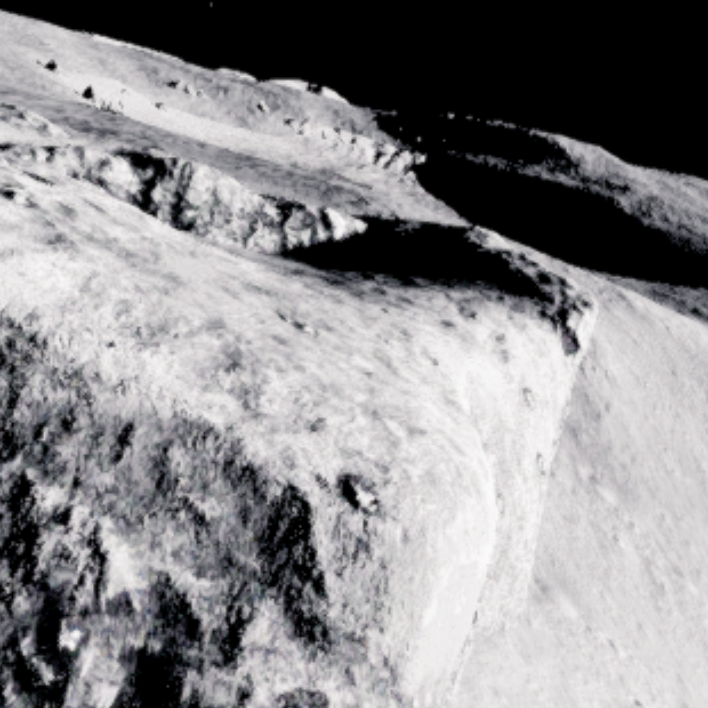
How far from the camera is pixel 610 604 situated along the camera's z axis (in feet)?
76.8

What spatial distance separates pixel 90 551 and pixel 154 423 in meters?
1.31

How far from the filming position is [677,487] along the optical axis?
37078 millimetres

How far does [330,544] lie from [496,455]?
27.3 feet

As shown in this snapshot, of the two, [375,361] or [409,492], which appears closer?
[409,492]

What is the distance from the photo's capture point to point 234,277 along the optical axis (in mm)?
11716

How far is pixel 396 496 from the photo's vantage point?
7.23 m

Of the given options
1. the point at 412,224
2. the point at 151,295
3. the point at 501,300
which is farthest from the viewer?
the point at 412,224

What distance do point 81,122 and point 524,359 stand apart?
187 ft

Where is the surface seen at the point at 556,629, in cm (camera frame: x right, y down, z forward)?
(505, 699, 1827)

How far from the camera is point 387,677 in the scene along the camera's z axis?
653cm

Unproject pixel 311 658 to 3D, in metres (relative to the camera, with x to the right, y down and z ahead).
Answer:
(-0.38, 2.69, 6.13)

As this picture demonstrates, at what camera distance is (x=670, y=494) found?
3609 cm

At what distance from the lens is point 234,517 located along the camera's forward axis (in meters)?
6.38

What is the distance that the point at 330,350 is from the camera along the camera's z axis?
9.86 meters

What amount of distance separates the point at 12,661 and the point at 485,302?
51.1 feet

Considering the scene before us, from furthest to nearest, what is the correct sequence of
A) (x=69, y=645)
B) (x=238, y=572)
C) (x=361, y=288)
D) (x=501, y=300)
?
1. (x=501, y=300)
2. (x=361, y=288)
3. (x=238, y=572)
4. (x=69, y=645)

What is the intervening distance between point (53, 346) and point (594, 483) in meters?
29.6

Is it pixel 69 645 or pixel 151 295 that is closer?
pixel 69 645

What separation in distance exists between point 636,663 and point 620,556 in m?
8.01

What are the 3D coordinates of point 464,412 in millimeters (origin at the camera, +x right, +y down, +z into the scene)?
(1767, 1016, 12248)

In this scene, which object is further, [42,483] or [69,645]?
[42,483]

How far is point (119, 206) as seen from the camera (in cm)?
1273
